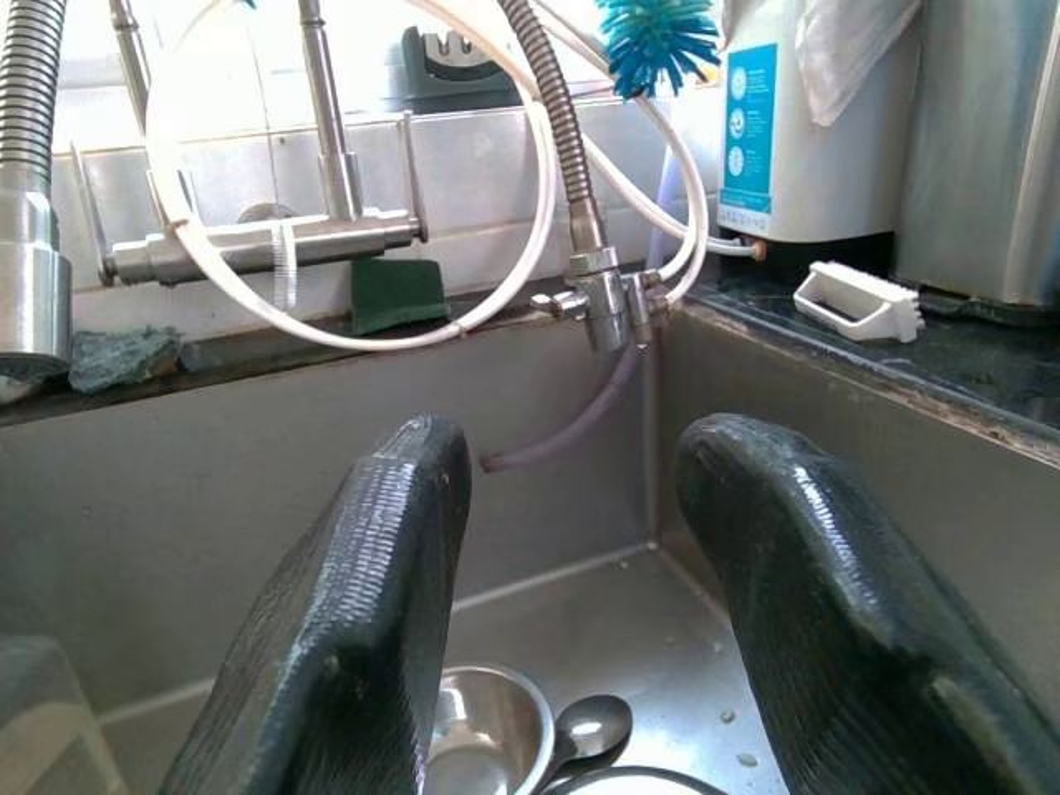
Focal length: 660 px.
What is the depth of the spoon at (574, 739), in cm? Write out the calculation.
True span ≈ 3.3 cm
Endpoints: (560, 714), (587, 760)
Apparent span = sqrt((587 - 560)^2 + (760 - 714)^2) = 53 px
Depth = focal length * true span / apparent span = 660 * 3.3 / 53 = 41.1 cm
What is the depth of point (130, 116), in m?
0.365
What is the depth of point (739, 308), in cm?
40.2
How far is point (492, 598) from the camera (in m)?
0.509
